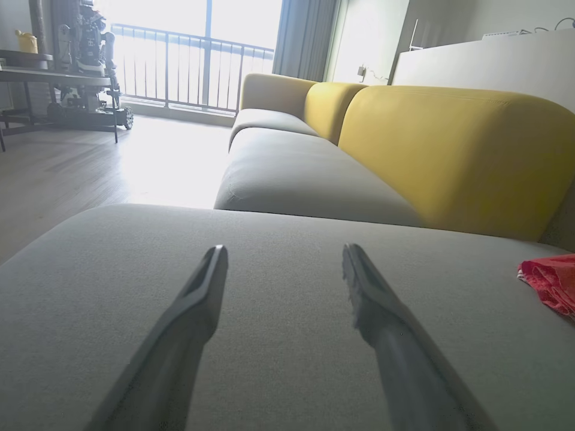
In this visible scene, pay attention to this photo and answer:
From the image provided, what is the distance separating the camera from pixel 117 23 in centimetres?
337.7

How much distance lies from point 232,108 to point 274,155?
3177 millimetres

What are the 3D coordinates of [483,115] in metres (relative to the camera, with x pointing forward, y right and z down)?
(0.725, 0.481, -0.247)

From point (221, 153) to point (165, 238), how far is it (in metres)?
2.22

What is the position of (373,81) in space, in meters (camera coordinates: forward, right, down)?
(2.125, 0.613, -0.953)

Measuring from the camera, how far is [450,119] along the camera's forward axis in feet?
2.70

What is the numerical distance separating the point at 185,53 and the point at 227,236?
12.908 feet

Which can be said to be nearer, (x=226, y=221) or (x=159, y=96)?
(x=226, y=221)

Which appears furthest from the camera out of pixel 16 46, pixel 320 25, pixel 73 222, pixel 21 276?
pixel 320 25

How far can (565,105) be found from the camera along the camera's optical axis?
79.7 cm

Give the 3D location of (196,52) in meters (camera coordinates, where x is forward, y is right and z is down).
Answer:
(3.629, -1.109, -1.994)

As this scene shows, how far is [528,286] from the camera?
0.43 metres

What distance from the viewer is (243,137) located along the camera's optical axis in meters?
1.37

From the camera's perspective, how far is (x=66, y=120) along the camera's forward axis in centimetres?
247.3

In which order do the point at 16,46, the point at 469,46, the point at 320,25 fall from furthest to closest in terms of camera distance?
the point at 320,25 → the point at 16,46 → the point at 469,46

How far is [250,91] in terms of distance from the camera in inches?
111.56

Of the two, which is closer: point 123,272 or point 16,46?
point 123,272

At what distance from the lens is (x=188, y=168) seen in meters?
2.01

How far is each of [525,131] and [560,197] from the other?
8.55 inches

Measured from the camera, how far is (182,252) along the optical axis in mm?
379

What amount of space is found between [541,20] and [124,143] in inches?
102.24

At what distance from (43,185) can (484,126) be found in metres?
1.82

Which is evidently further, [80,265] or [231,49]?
[231,49]
